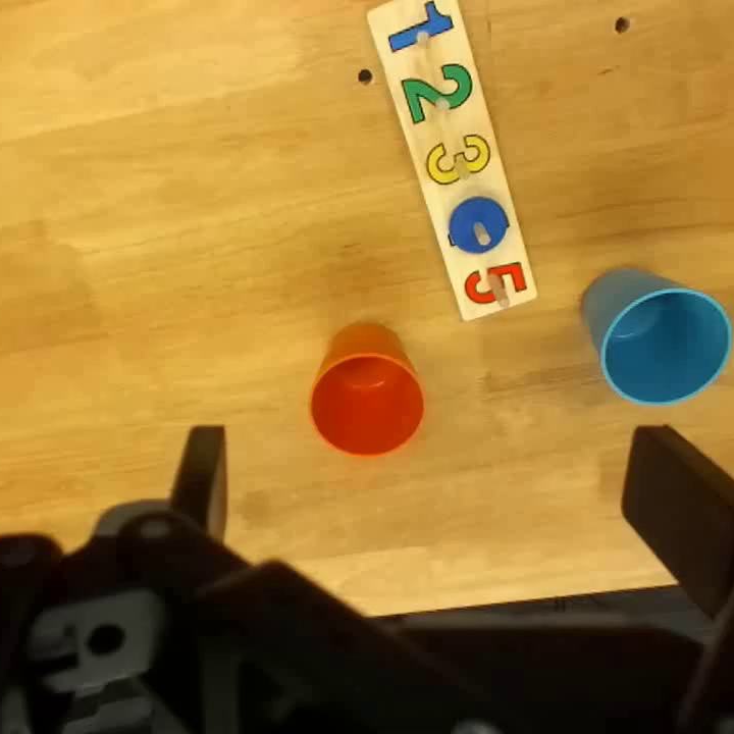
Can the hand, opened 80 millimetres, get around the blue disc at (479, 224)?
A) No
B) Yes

B)

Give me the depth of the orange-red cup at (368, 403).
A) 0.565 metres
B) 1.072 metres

A)

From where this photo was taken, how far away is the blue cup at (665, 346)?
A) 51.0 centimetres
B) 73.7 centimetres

A)

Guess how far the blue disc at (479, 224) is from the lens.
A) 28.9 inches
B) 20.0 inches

B)

